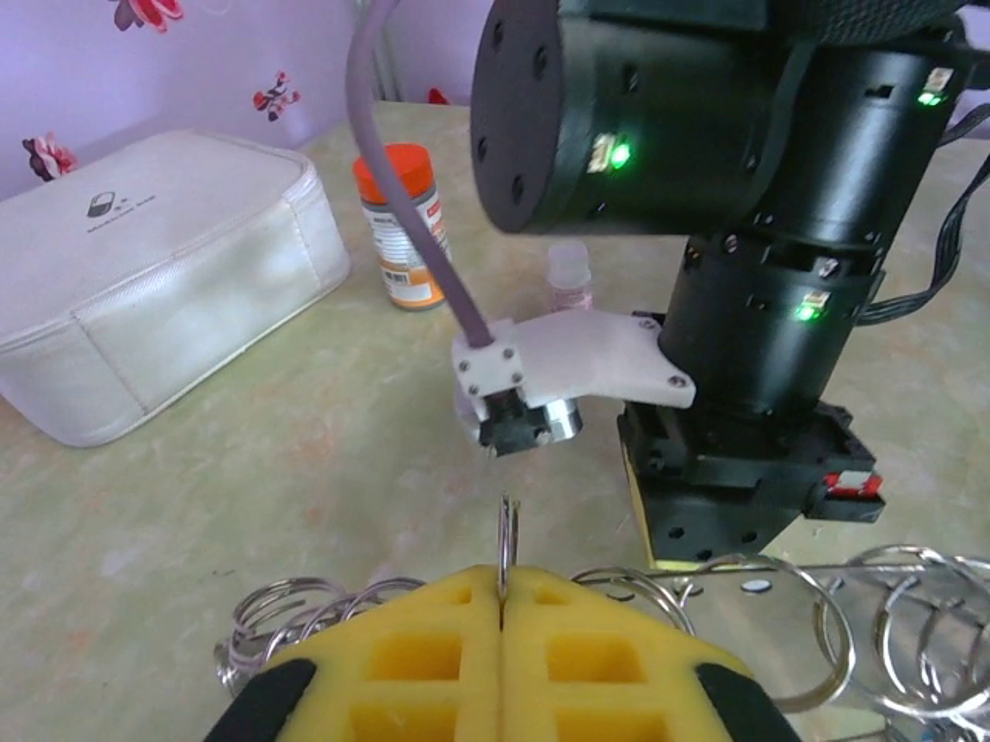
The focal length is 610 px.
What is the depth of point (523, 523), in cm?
31.0
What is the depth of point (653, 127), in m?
0.128
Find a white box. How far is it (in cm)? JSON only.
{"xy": [149, 263], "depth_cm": 38.1}
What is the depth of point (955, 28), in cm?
13.7
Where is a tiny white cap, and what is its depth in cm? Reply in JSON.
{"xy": [568, 271], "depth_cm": 39.5}
